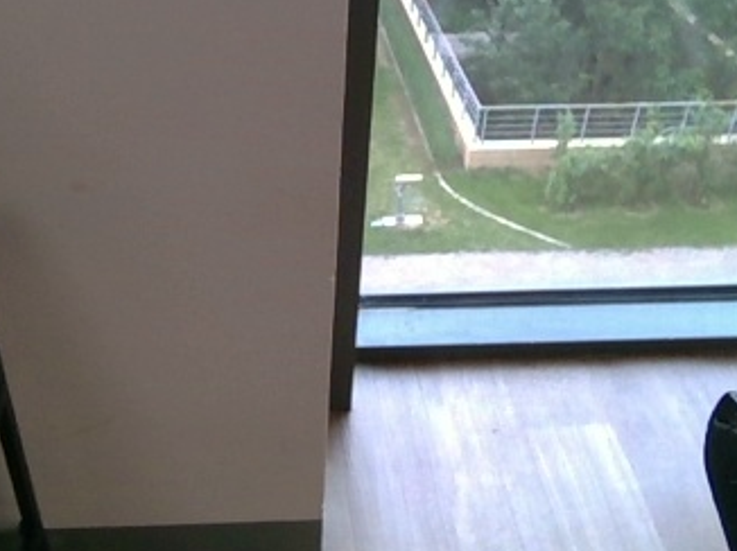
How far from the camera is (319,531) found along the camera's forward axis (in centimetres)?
83.6

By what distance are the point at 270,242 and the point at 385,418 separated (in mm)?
543

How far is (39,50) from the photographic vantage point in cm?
51.2

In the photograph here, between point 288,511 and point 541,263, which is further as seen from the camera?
point 541,263

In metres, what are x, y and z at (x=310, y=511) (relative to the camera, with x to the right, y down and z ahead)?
(-0.052, 0.205, 0.800)

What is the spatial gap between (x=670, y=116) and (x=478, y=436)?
0.446 metres

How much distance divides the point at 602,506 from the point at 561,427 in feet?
0.396

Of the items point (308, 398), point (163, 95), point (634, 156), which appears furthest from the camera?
point (634, 156)

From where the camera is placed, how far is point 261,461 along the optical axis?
754 millimetres

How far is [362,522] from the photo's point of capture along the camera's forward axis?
0.999 m

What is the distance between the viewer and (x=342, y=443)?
1084mm

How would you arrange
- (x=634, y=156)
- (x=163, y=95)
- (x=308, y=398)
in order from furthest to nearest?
1. (x=634, y=156)
2. (x=308, y=398)
3. (x=163, y=95)

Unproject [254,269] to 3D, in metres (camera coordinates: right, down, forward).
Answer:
(-0.082, -0.004, 0.640)

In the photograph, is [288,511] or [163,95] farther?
[288,511]

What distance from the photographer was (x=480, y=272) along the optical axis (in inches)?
47.59

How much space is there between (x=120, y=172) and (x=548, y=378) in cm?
77.7

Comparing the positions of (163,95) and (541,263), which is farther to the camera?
(541,263)

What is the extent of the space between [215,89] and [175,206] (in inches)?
3.54

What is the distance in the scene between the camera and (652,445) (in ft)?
3.722

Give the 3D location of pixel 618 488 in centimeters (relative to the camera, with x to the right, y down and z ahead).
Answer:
(27.8, 23.9, 107.2)

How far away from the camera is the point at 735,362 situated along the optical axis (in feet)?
4.181

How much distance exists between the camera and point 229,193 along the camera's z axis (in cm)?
59.7

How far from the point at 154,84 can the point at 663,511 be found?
78.3cm
